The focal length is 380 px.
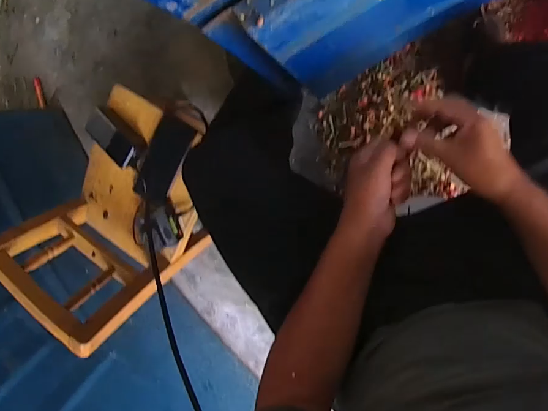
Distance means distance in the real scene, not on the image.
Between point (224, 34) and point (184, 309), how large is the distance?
0.85 meters

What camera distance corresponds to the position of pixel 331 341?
0.39 metres

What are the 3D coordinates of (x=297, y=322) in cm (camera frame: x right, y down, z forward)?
(2.3, 12.8, 40.3)

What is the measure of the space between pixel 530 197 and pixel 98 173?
2.454ft

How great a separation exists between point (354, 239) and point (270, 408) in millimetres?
213

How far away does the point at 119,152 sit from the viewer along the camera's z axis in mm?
635

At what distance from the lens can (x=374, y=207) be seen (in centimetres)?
39.4

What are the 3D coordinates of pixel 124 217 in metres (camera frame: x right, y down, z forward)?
(-0.311, 0.020, 0.730)

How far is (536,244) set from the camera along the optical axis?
0.31 metres

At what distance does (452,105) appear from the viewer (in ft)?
1.18

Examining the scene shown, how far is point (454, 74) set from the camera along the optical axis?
75.0 centimetres

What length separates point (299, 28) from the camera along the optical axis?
14.84 inches

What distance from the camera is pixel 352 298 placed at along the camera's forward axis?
0.40 meters

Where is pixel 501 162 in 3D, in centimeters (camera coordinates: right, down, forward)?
(22.5, -4.7, 32.7)

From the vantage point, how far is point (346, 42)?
0.47m
